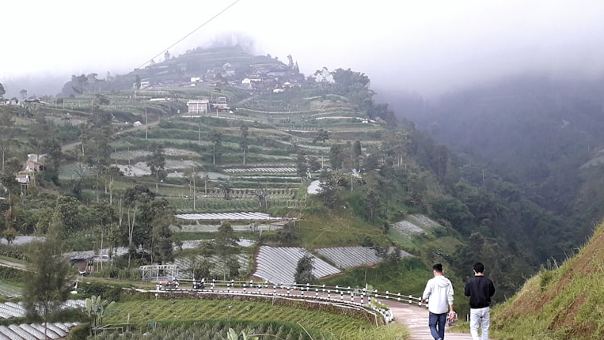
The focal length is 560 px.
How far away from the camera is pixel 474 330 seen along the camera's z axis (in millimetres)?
8716

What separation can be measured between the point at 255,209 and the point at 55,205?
68.5 feet

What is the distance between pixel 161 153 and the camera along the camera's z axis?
71097 mm

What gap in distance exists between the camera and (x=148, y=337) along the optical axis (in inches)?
1280

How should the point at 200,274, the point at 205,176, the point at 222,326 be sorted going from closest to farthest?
the point at 222,326 < the point at 200,274 < the point at 205,176

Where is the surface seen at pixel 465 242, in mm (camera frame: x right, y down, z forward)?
(20200, 8947, 69192)

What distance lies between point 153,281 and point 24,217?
1738 cm

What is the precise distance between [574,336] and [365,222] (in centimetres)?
5525

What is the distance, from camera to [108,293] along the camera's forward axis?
131 ft

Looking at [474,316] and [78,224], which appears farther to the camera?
[78,224]

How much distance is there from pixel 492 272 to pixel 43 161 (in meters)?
51.5

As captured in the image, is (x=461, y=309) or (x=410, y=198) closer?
(x=461, y=309)

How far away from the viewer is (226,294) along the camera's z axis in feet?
116

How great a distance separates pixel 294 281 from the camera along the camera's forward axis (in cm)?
4713

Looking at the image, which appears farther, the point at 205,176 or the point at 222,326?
the point at 205,176

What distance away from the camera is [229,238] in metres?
46.1

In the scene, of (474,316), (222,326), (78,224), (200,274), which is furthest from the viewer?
(78,224)

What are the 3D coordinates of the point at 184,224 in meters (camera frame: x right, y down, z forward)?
(-11.58, 5.38, 55.63)

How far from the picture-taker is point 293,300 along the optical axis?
31.3 metres

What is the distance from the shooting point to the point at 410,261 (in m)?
55.7

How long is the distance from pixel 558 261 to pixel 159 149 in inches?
1991

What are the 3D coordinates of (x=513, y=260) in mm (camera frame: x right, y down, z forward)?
(22051, 9471, 58521)

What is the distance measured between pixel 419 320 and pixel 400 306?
10.3 meters
